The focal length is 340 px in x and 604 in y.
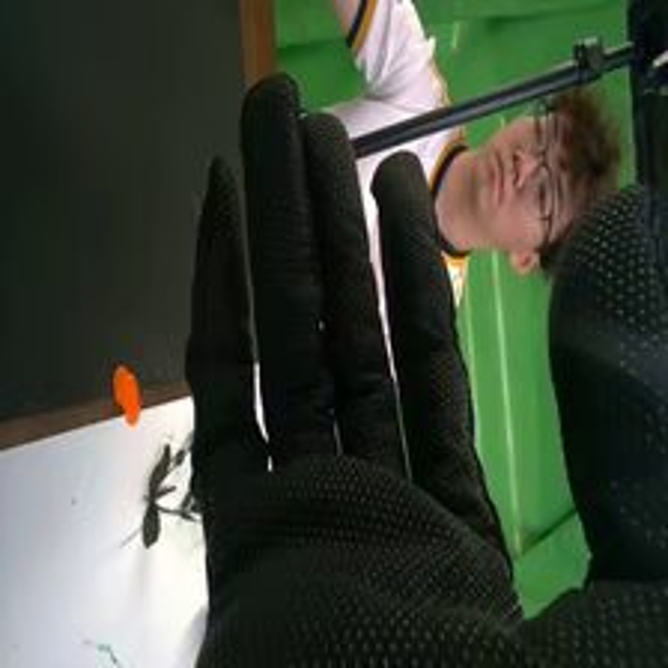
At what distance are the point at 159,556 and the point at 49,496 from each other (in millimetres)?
72

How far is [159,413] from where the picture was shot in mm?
224

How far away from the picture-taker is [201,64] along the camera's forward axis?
12.37 inches

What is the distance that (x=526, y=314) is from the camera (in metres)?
1.221

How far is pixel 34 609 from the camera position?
144mm

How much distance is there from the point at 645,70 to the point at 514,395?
0.881 m

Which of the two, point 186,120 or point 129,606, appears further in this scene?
point 186,120

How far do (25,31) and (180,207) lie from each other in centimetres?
11.0

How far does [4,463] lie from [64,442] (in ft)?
0.078

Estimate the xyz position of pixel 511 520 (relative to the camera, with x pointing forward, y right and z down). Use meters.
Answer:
(1.206, 0.627, 0.383)

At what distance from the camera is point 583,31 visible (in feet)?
3.511

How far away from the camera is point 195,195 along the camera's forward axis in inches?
11.25

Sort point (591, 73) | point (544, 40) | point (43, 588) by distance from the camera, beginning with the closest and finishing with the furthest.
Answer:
1. point (43, 588)
2. point (591, 73)
3. point (544, 40)

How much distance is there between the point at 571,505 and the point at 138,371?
1.386 m

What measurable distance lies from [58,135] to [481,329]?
1.263 meters

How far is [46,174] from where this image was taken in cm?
16.5

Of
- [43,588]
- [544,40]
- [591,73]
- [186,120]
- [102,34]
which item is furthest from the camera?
[544,40]

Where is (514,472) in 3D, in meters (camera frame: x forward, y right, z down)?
(1.211, 0.640, 0.287)

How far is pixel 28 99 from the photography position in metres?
0.160

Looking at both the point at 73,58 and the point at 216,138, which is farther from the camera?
the point at 216,138

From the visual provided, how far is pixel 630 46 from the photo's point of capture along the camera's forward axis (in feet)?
1.438

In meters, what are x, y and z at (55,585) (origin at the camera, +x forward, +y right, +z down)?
(0.153, -0.129, 0.065)

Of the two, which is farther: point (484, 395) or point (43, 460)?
point (484, 395)
